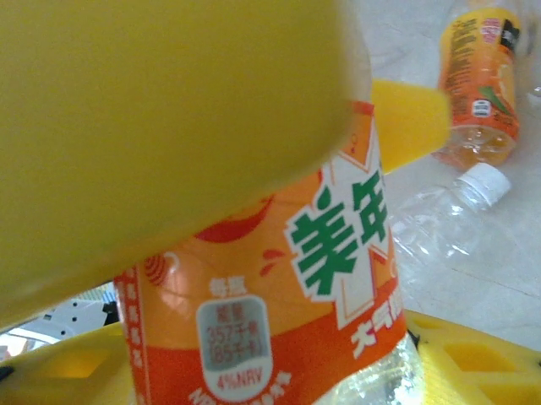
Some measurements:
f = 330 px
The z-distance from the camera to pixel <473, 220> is 11 inches.
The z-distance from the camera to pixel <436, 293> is 10 inches.
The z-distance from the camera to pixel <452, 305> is 10 inches.
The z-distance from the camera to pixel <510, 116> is 10 inches.
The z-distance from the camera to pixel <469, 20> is 11 inches.
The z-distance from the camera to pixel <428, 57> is 15 inches.
